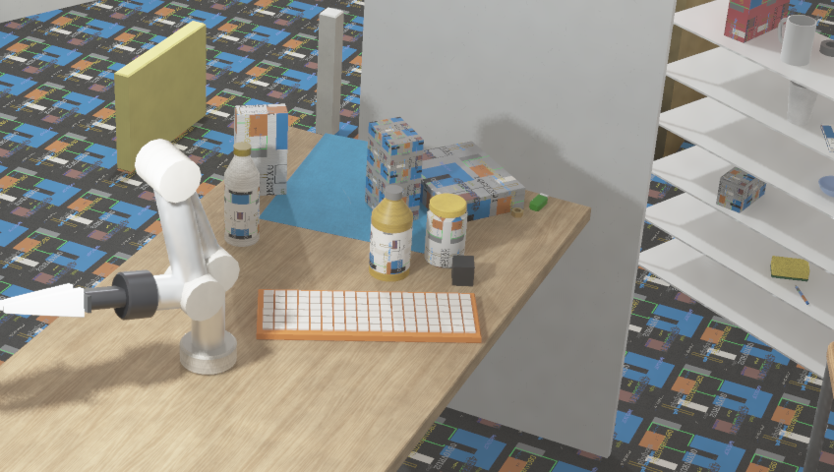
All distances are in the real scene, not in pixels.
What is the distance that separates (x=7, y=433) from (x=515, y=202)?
1.05 metres

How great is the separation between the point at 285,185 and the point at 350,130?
2027 millimetres

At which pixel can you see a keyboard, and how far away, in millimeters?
[367, 316], 2789 millimeters

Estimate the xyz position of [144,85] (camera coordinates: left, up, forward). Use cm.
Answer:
(75.4, 41.7, 478.8)

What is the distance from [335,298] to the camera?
9.281ft

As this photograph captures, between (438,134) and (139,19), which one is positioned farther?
(139,19)

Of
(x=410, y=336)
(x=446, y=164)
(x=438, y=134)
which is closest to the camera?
(x=410, y=336)

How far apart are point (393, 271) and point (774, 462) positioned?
4.486 feet

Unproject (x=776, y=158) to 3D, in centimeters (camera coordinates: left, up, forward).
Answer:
(-87.9, 18.9, 423.7)

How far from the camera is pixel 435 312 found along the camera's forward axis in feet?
9.23

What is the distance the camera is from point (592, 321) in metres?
3.71

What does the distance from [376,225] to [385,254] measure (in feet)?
0.17

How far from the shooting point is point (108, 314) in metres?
2.78

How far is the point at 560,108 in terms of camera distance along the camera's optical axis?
11.517 feet

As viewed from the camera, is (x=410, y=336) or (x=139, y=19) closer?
(x=410, y=336)

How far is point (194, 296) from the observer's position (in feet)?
8.28

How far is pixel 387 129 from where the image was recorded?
3037mm

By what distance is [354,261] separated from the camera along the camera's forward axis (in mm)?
2964
